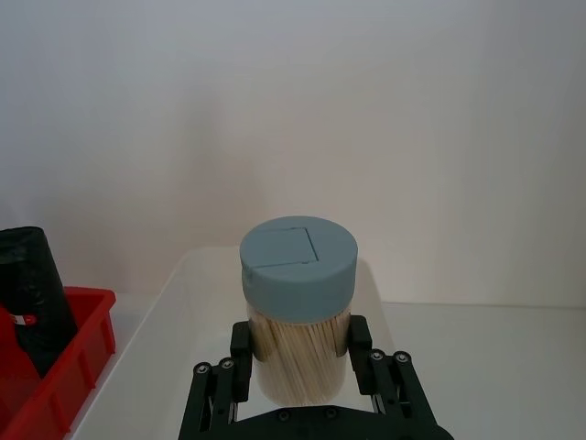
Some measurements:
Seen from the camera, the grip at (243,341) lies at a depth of 14.7 cm.
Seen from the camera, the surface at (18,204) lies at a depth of 45.9 cm.
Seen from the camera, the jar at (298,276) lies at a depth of 12.5 cm.
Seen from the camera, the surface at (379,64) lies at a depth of 37.8 cm.
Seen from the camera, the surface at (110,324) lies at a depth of 38.6 cm.
